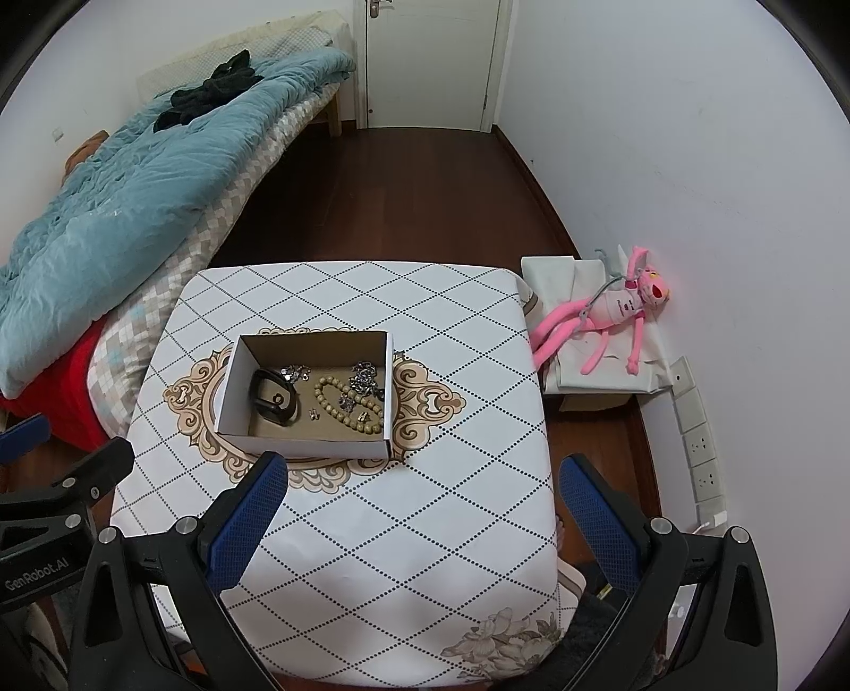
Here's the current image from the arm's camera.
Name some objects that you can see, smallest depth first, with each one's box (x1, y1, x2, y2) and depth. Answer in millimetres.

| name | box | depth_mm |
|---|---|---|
| black smart band | [249, 368, 298, 426] | 327 |
| white cardboard box | [215, 331, 394, 459] | 350 |
| beaded bracelet | [314, 377, 382, 434] | 369 |
| silver chain jewelry | [349, 361, 385, 401] | 375 |
| silver chain jewelry | [280, 365, 311, 383] | 382 |
| pink panther plush toy | [530, 247, 670, 375] | 641 |

